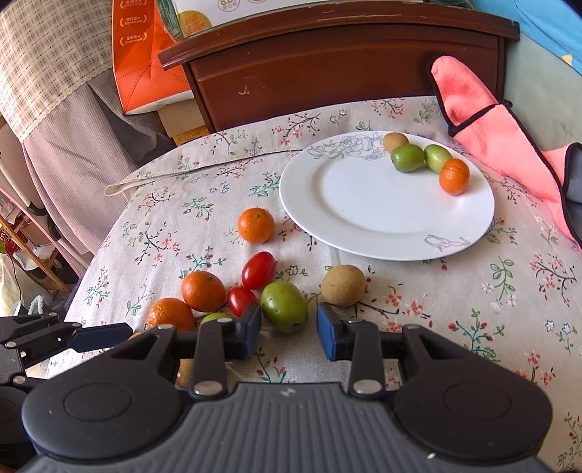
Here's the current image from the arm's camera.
Input: Along the optical axis, what's the offset from the green fruit seen at (284, 306) to the small orange seen at (454, 177)?
[1] 0.042 meters [2] 0.160 meters [3] 0.082 meters
Output: 1
Input: Checking: how far is the surface at (394, 156) from my camera right now?
[1] 0.243 meters [2] 0.454 meters
Output: 1
Input: How far back from the lens is the pink cloth seen at (491, 146)?
[1] 0.123 meters [2] 0.241 meters [3] 0.063 meters
Output: 2
Input: Which object, the surface at (187, 297) or the white plate seen at (364, 204), has more distance to the camera?
[1] the white plate seen at (364, 204) [2] the surface at (187, 297)
Output: 1
Input: Is the surface at (306, 77) nearer to the point the photo was taken from than the surface at (483, 245)?
[1] No [2] Yes
Output: 1
Input: Q: distance between the green fruit seen at (284, 306) and the white plate seen at (364, 204)?
[1] 0.199 meters [2] 0.121 meters
Output: 2
Input: For the surface at (338, 289) and the surface at (431, 140), whose distance to the camera is larger?
[1] the surface at (431, 140) [2] the surface at (338, 289)
Output: 1
Input: What depth does the camera see the surface at (144, 308) at?
[1] 0.761 meters [2] 0.109 meters [3] 0.208 meters [4] 0.398 meters
Output: 3
